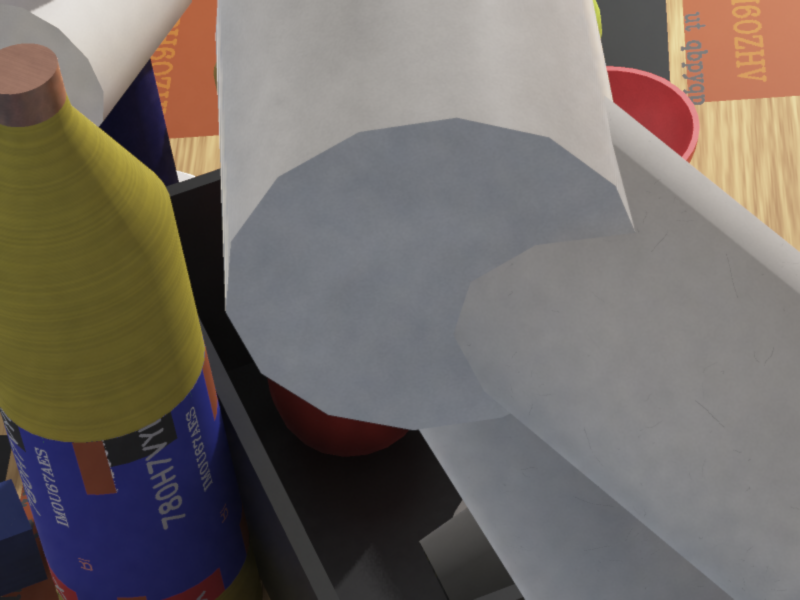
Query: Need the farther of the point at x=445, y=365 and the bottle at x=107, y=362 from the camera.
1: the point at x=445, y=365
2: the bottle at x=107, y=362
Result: 2
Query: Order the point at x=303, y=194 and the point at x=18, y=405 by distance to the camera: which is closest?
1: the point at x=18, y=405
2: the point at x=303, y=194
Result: 2
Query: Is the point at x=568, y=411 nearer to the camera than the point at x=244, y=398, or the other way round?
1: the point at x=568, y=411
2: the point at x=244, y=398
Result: 1
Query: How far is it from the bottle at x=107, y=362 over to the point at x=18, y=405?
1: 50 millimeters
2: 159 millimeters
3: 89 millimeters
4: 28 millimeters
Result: 1
